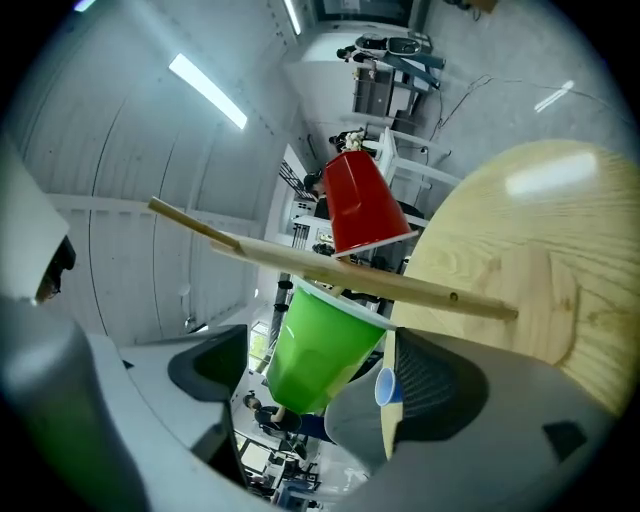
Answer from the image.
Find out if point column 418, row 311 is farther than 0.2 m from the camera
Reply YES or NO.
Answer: YES
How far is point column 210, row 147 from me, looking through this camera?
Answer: 1.40 m
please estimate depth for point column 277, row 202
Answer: 3.12 m
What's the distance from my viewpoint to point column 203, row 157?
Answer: 1.38 m
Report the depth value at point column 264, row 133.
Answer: 2.05 m
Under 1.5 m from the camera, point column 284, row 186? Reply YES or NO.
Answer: NO
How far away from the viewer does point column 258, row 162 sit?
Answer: 2.26 m
